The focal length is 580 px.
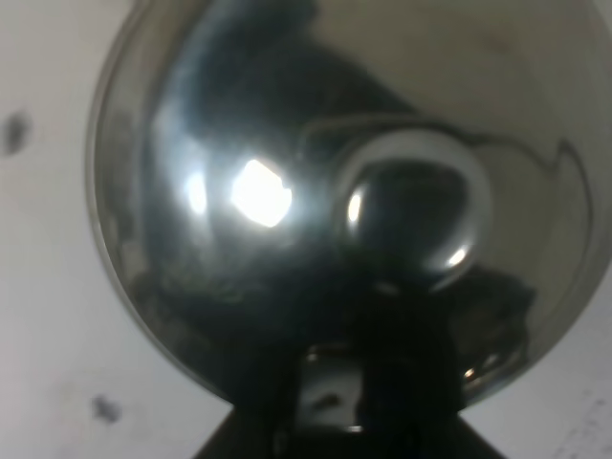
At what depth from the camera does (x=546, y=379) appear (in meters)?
0.279

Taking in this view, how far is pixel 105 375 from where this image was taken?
24.2 centimetres

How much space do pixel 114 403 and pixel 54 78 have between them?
0.440 ft

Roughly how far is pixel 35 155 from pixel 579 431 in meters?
0.275

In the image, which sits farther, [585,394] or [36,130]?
[585,394]

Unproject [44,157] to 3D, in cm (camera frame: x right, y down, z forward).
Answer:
(-10.6, -3.0, 23.6)

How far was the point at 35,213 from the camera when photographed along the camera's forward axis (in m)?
0.236

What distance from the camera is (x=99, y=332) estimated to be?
242mm

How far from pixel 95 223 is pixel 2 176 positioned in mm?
40

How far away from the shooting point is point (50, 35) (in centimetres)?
23.5

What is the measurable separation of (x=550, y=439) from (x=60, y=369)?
0.734ft

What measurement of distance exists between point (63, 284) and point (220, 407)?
83 mm

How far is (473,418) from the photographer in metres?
0.272

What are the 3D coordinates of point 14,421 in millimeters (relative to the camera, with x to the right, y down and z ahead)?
(-118, 77, 236)

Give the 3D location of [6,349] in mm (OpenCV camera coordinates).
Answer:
(-121, 47, 235)

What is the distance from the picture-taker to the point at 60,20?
0.235 metres

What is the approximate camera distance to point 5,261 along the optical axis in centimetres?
23.5

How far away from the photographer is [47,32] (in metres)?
0.235

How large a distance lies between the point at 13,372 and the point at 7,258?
46 millimetres

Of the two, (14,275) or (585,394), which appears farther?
(585,394)

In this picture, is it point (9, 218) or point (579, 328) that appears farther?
point (579, 328)
